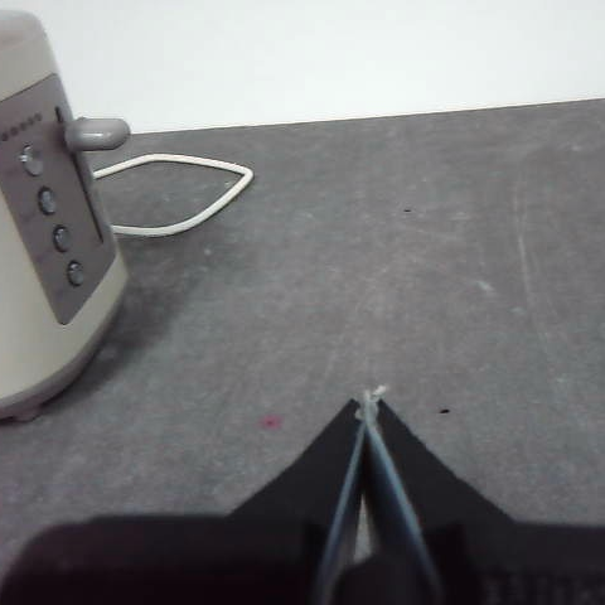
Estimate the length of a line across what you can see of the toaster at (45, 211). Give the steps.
Real size ≈ 18.8 cm
Opposite edges: (44, 400), (46, 40)
Apparent size = √((46 - 44)² + (400 - 40)²) = 360 px
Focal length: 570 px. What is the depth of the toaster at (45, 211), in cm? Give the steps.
Distance = focal length · real size / apparent size = 570 · 18.8 / 360 = 29.8 cm
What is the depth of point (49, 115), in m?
0.29
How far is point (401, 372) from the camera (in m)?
0.32
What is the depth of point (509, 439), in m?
0.28
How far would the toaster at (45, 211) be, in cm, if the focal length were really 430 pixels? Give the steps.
Distance = focal length · real size / apparent size = 430 · 18.8 / 360 = 22.5 cm
